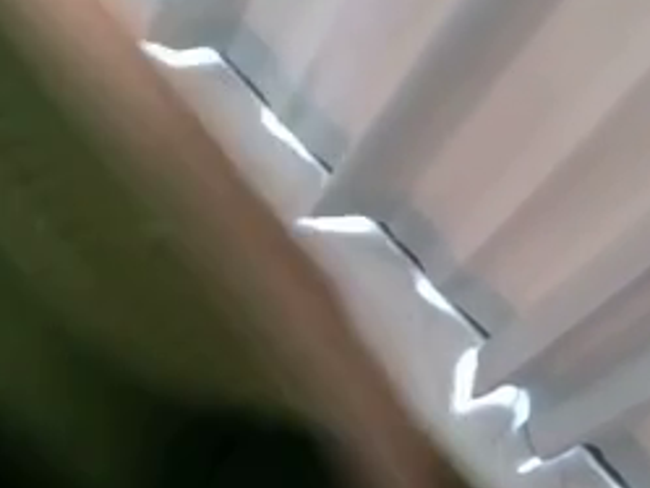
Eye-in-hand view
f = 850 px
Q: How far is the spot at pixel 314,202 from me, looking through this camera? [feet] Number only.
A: 5.0
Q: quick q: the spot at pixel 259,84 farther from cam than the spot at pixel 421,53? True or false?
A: True.
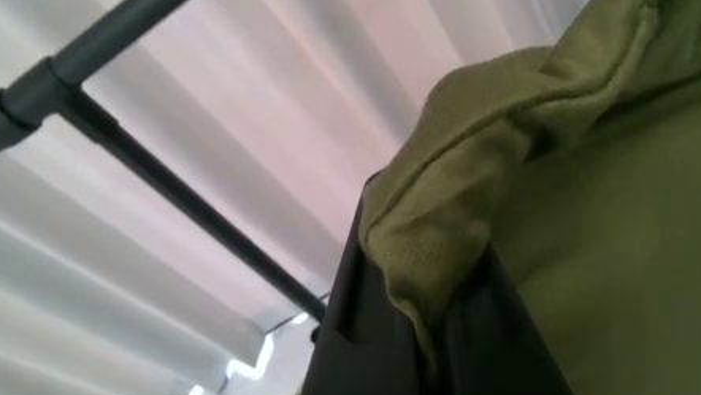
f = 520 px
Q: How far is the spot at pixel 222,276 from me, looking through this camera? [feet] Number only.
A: 5.0
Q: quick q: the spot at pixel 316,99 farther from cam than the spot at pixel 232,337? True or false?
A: False.
